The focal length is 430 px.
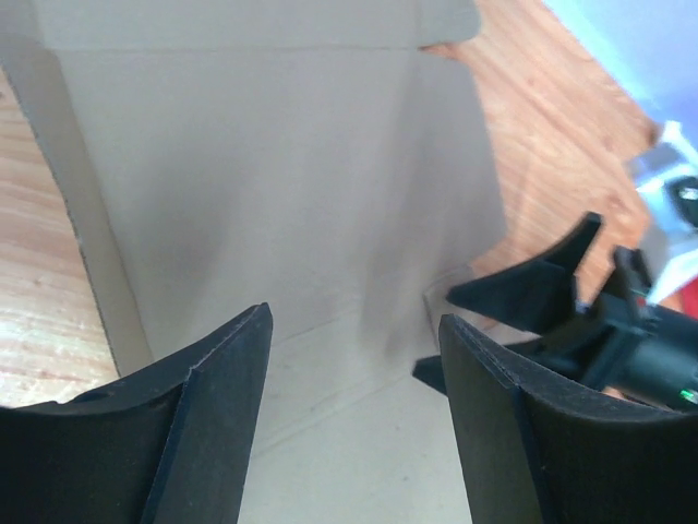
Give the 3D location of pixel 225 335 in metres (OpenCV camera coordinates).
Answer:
(-0.035, 0.019, 0.114)

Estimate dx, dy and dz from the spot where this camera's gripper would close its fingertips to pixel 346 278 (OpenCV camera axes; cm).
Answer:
(-0.6, -0.9, 14.7)

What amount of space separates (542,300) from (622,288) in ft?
0.331

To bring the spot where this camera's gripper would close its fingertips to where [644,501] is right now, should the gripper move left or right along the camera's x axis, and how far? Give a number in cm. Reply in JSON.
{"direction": "right", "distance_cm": 3.4}

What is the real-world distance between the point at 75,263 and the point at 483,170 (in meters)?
0.316

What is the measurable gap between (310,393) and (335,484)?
0.065m

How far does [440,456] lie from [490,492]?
0.265m

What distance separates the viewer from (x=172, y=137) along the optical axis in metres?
0.240

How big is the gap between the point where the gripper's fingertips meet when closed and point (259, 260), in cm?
13.1

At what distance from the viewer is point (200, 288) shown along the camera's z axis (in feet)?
0.802

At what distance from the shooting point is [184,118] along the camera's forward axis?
24.5cm

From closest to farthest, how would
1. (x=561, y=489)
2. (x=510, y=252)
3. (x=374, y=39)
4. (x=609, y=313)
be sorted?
(x=561, y=489) → (x=609, y=313) → (x=374, y=39) → (x=510, y=252)

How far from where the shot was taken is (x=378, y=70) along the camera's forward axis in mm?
322

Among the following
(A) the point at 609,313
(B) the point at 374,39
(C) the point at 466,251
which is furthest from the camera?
(C) the point at 466,251

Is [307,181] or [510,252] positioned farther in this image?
[510,252]

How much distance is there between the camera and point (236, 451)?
0.364 feet

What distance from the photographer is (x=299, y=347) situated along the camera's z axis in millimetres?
275

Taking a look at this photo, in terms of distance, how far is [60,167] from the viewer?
0.211 meters

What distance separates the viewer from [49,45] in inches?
8.31

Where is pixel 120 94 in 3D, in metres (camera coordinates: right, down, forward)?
(-0.127, -0.092, 0.227)

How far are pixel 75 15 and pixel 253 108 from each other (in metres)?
0.099

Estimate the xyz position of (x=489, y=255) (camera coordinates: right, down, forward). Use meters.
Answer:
(0.118, -0.009, 0.376)

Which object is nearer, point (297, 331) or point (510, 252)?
point (297, 331)

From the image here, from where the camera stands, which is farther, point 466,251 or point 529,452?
point 466,251

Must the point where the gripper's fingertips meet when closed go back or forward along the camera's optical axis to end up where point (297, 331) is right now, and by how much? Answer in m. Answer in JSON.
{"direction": "forward", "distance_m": 0.126}

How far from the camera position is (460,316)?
13.96 inches

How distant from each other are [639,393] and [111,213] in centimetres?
30.4
